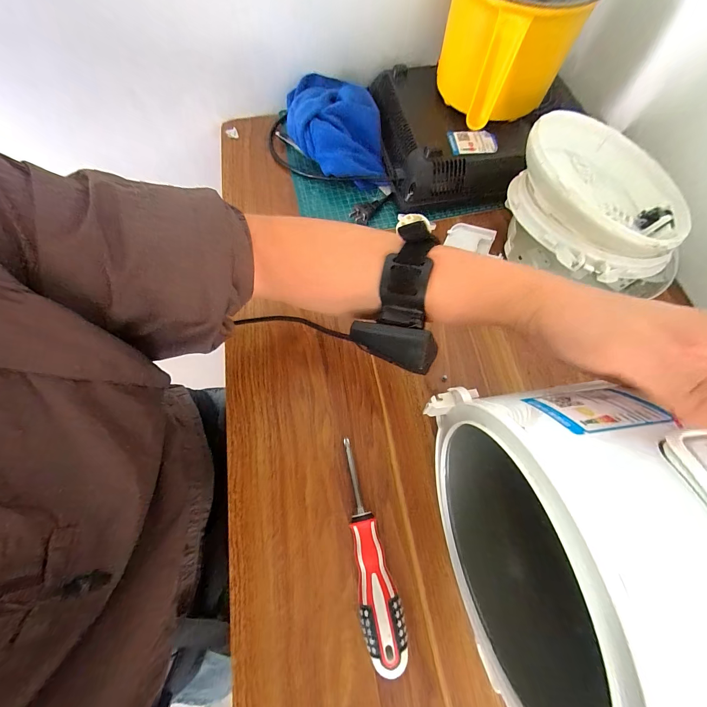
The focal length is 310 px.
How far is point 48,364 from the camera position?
0.172 meters

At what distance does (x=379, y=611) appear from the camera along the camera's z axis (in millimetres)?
252

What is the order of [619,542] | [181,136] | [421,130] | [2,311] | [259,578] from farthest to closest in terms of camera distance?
[181,136] > [421,130] > [259,578] > [2,311] > [619,542]

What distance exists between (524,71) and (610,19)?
0.221m

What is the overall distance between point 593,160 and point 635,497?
478 millimetres

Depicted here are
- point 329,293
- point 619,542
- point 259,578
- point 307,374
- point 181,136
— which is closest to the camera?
point 619,542

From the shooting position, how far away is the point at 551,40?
1.114ft

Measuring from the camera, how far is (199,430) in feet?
1.343

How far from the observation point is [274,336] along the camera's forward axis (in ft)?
1.237

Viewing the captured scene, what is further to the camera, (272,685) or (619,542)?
(272,685)

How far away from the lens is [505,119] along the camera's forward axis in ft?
1.422

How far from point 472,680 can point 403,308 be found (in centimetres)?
32.5

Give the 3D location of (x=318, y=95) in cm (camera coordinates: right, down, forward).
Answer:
(-5.4, -40.1, 47.4)

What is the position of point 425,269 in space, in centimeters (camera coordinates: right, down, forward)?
(5.3, -6.1, 22.3)

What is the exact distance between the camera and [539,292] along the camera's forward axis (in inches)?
7.55

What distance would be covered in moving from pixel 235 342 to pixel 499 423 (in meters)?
0.308

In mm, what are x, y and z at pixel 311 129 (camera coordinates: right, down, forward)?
(-64, -340, 464)

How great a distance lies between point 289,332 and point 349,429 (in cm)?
13.8

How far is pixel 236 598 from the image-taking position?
0.282 metres

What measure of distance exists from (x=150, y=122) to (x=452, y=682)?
0.959 meters

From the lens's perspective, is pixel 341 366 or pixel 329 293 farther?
pixel 341 366

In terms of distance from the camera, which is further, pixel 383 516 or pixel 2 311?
pixel 383 516

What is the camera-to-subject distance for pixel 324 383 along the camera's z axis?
0.361 meters
